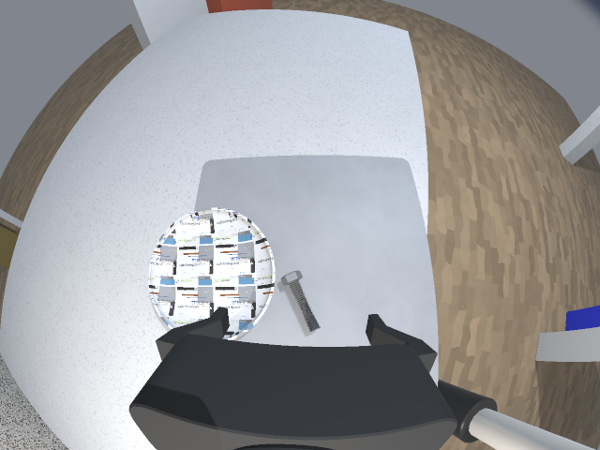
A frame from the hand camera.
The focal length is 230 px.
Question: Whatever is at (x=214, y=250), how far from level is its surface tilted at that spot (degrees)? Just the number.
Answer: 0

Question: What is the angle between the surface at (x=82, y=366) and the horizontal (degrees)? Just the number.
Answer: 0

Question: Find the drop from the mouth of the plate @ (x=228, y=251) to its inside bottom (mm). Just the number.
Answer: 19

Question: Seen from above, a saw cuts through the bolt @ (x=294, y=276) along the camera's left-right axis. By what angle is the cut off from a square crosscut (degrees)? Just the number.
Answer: 24

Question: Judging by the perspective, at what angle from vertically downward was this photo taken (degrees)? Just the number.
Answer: 21

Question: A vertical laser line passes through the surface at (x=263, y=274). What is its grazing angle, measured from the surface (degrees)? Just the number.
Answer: 60

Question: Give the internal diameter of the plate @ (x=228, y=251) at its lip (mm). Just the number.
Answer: 190

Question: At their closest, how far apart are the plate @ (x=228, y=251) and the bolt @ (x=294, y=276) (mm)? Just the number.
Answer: 11

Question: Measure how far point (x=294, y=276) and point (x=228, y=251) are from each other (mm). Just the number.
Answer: 107

